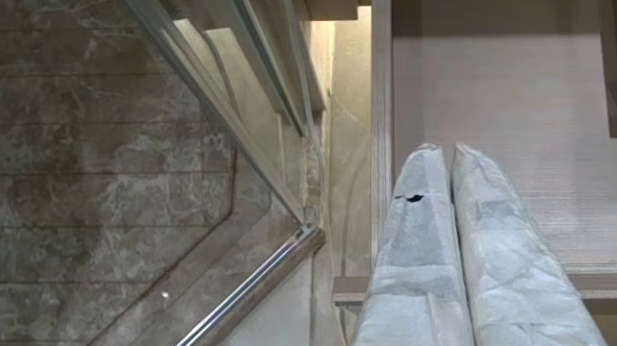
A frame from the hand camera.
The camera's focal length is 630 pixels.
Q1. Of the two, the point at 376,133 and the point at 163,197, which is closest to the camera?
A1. the point at 376,133

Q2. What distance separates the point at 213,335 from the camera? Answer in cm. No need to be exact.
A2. 82 centimeters

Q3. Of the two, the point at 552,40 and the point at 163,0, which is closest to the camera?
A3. the point at 163,0

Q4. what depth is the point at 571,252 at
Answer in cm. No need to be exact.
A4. 58 centimeters

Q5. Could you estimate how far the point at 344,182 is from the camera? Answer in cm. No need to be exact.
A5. 91 centimeters

